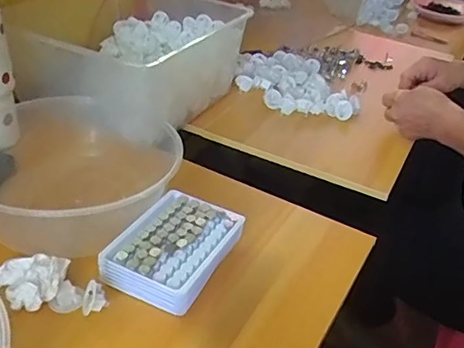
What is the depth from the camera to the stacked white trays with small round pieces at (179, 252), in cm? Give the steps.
Edge pixels: (203, 200), (133, 297)
Actual size parallel to the image plane ~ 12.4 cm
Size in the image = sqrt((203 - 133)**2 + (297 - 200)**2) = 120 px
Focal length ~ 500 px
Depth = focal length * actual size / size in the image = 500 * 12.4 / 120 = 51.7 cm
